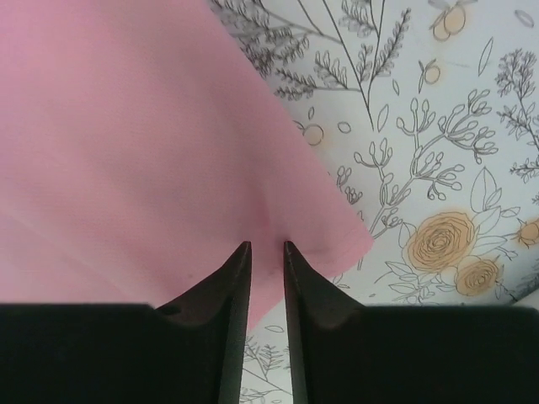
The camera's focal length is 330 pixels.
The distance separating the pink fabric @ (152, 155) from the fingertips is 63 millimeters.
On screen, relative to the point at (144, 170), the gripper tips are lower.
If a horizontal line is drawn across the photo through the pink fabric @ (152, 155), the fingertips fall below it.
